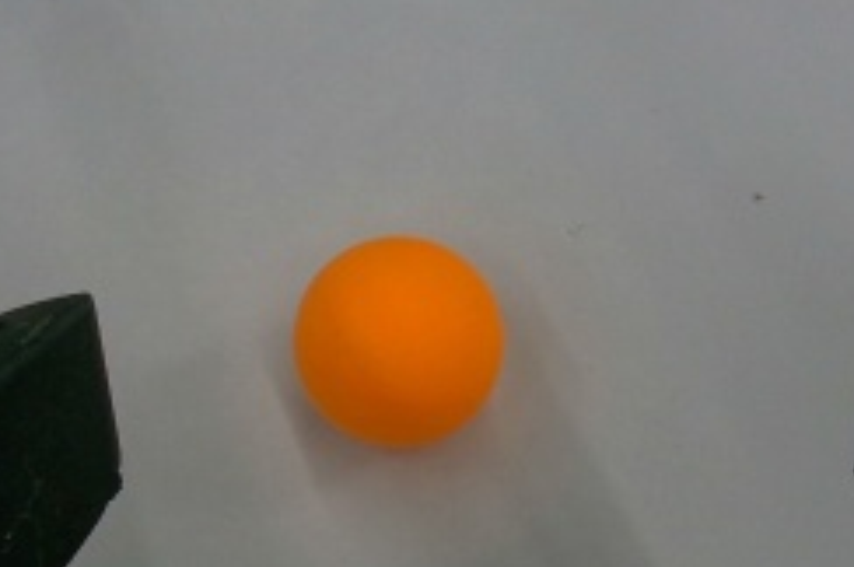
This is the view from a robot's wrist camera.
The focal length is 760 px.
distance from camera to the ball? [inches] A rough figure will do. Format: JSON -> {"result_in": 5}
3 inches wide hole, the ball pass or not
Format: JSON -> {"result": true}
